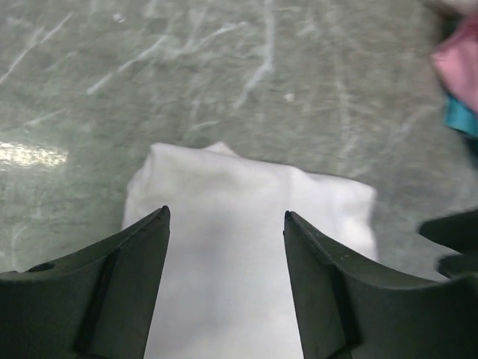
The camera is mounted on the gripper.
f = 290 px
Distance from the end of the fingers to the white cloth seen at (225, 304), please.
0.120m
